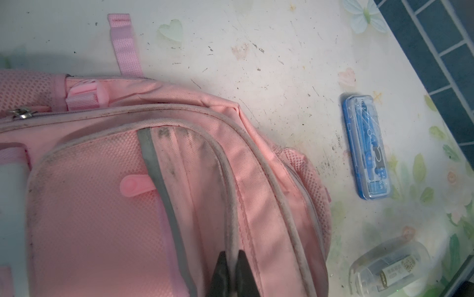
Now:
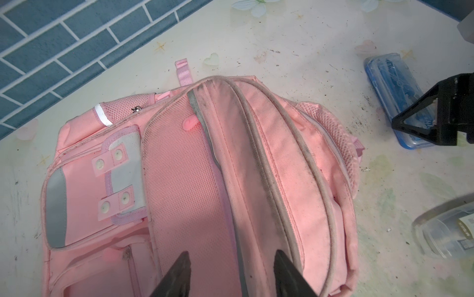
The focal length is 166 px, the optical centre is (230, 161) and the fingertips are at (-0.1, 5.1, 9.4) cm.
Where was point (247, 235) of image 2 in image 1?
out of view
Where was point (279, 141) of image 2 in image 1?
[270, 244]
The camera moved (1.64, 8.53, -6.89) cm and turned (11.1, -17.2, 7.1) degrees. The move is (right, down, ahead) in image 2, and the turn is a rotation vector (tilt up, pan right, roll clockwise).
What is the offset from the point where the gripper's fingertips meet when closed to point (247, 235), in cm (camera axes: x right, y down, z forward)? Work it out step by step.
Match in image 1: out of view, so can't triangulate
Depth ≈ 13.8 cm
Right of the camera ≈ 1.4 cm
Down from the camera ≈ 5.7 cm
From the fingertips = (right, down, depth) - fingertips = (1.4, 5.7, 13.8) - (-0.1, 5.1, 9.4) = (1.5, 0.6, 4.4) cm
Between the fingers? no
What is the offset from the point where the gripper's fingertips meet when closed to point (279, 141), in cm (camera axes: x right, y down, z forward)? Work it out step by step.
Match in image 1: (270, 244)
Lens distortion: small
Without the rotation = (270, 244) rotated by (-11.1, 17.2, -7.1) degrees = (356, 296)
Parallax in y = 296 - 141 = 155 px
Pixels from centre = 296 - 161 = 135 px
Depth = (focal length × move down - pixels from centre × move ahead) / parallax = (166 × 8.53 - 135 × (-6.89)) / 155 = (1415.98 - (-930.15)) / 155 = 2346.13 / 155 = 15.1 cm
Right of the camera = (x - centre x) × depth / focal length = (279 - 230) × 15.1 / 166 = 4.5 cm
Down from the camera = (y - centre y) × depth / focal length = (141 - 161) × 15.1 / 166 = -1.8 cm
From the fingertips = (right, down, depth) - fingertips = (4.5, -1.8, 15.1) - (-0.1, 5.1, 9.4) = (4.6, -6.9, 5.7) cm
Between the fingers? no
